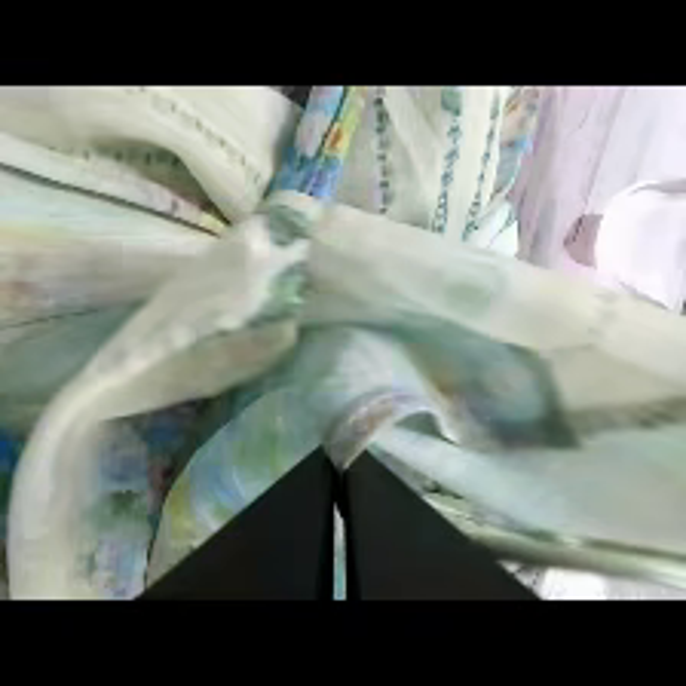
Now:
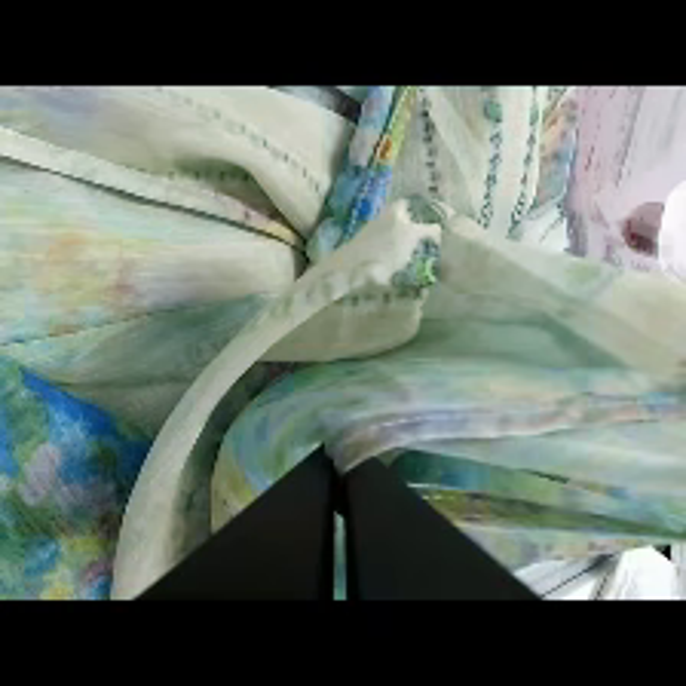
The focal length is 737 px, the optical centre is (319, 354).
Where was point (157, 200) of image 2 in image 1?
[68, 184]
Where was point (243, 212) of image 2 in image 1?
[171, 202]
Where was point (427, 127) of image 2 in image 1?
[380, 116]
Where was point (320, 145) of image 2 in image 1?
[262, 130]
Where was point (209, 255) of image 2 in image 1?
[129, 251]
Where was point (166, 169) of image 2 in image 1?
[81, 149]
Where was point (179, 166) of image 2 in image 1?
[96, 146]
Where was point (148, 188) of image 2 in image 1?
[57, 169]
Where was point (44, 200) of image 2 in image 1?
out of view
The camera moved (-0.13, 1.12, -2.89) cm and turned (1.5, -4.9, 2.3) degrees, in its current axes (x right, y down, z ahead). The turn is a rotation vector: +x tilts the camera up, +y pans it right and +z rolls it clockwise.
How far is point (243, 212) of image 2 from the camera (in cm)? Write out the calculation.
Match in image 1: (171, 202)
Lens distortion: small
Without the rotation = (171, 202) rotated by (-1.5, 4.9, -2.3) degrees = (231, 229)
Shift in y = 229 - 212 = 17 px
Pixels from centre = 229 - 354 = -125 px
Depth = (focal length × move down - pixels from centre × move ahead) / shift = (737 × 1.12 - (-125) × (-2.89)) / 17 = (825.44 - 361.25) / 17 = 464.19 / 17 = 27.3 cm
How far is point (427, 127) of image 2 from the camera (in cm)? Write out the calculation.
Match in image 1: (380, 116)
Lens distortion: small
Without the rotation = (380, 116) rotated by (-1.5, 4.9, -2.3) degrees = (434, 131)
Shift in x = 434 - 427 = 7 px, too small to triangulate
Depth by eye ≈ 30.7 cm
